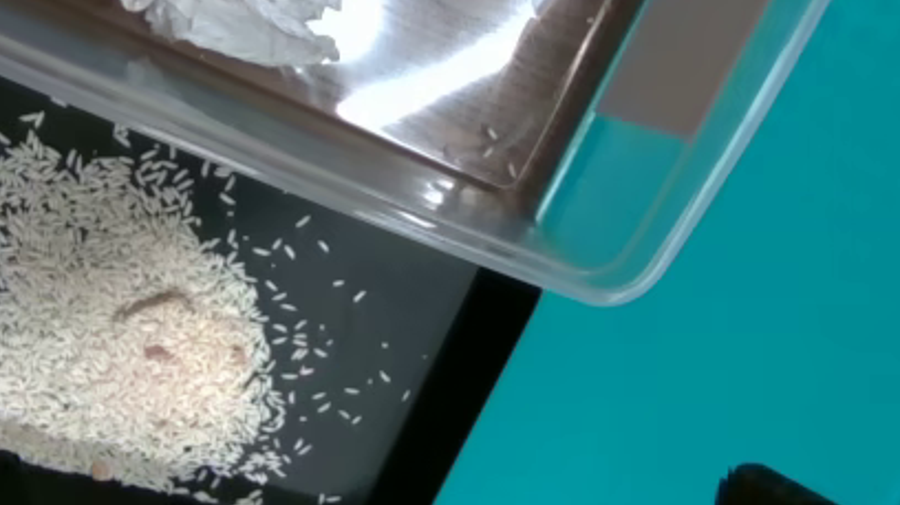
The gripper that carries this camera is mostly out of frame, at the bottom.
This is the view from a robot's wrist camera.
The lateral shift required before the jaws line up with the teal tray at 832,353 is twenty-three centimetres to the right.
